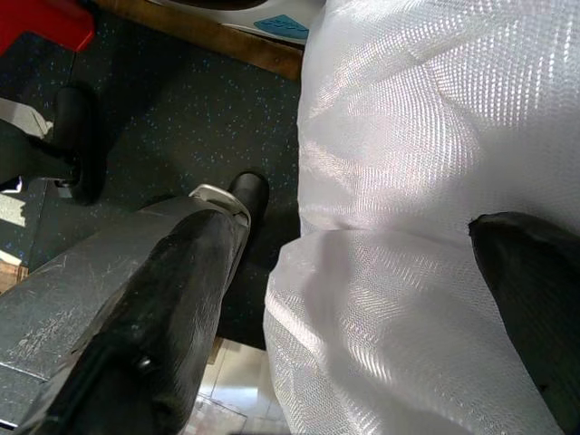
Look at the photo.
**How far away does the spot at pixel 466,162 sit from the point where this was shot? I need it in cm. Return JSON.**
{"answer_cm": 10.4}

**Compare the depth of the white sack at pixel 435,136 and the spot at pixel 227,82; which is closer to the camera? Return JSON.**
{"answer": "white sack at pixel 435,136"}

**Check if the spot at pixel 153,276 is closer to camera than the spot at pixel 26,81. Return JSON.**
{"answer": true}

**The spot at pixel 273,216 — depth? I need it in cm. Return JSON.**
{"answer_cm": 61.9}

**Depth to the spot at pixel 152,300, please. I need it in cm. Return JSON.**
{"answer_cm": 6.0}

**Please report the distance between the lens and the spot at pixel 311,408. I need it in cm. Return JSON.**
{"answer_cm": 13.2}

